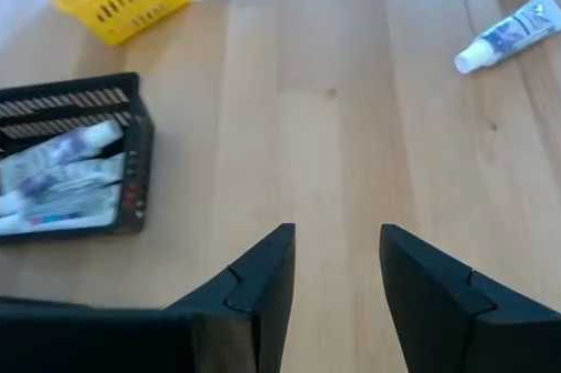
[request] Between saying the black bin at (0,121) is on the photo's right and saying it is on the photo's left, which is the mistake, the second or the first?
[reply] The first
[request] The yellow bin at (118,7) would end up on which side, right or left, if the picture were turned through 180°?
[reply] Right
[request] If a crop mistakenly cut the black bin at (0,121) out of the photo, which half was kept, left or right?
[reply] Right
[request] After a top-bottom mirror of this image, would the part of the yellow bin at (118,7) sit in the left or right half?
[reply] Left
